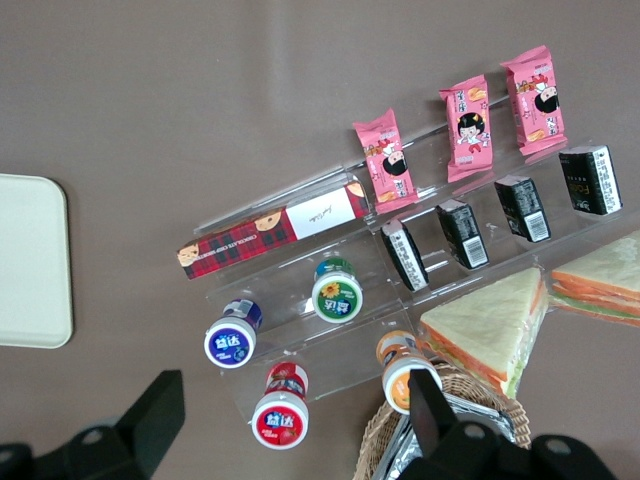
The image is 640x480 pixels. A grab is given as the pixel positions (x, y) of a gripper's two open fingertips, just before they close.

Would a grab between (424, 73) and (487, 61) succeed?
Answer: No

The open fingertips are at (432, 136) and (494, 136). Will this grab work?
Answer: Yes

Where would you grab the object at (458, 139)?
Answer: [[430, 132], [494, 125]]

